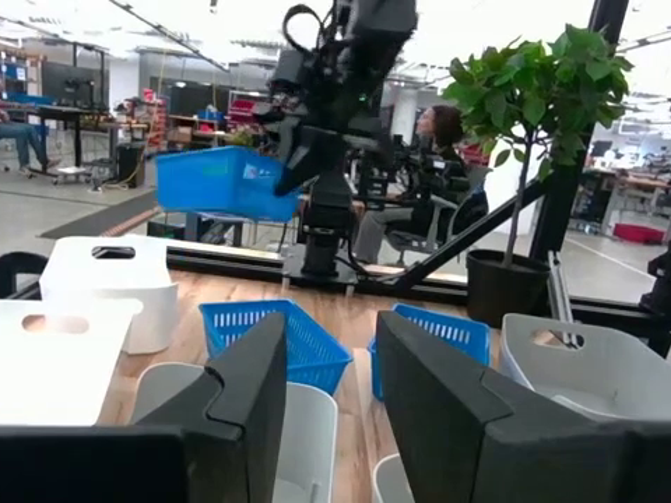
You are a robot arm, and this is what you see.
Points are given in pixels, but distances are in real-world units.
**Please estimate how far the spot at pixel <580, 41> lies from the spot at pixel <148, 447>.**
71.2 cm

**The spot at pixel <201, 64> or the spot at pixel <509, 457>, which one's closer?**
the spot at pixel <509, 457>

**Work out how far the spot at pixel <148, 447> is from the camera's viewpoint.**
3.3 cm

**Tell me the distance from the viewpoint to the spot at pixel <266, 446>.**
7.0 cm

